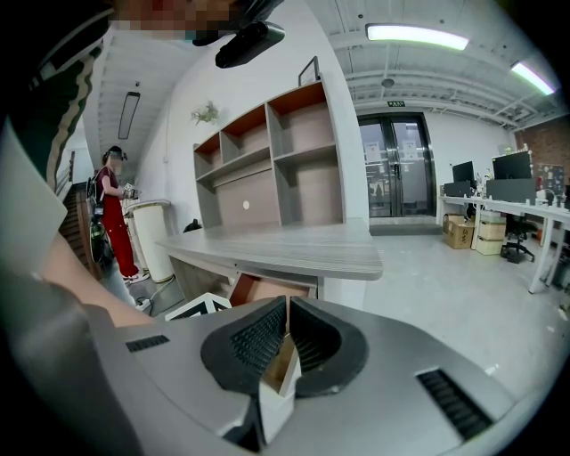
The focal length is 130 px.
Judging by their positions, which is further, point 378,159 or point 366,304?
point 378,159

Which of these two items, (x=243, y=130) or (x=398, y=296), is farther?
(x=398, y=296)

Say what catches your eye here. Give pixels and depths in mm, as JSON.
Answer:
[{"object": "grey desk", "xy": [293, 251], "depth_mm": 239}]

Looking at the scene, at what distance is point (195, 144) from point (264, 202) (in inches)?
27.23

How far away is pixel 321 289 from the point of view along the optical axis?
0.214m

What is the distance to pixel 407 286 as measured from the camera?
1184mm

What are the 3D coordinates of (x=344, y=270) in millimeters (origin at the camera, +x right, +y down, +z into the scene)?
(68, 51, 155)

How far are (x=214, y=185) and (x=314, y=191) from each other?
738 millimetres

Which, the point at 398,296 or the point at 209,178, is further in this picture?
the point at 398,296

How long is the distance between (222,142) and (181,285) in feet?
3.186

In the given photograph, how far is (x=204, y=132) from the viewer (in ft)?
2.775

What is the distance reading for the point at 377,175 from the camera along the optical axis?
8.528 feet

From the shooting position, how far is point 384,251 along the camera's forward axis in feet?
6.479

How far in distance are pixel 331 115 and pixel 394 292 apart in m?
1.712

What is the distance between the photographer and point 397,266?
1534mm

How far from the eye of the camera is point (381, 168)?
252.6 cm

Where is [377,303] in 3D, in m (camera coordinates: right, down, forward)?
(0.920, 0.776, 1.147)

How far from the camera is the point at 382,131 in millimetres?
2290
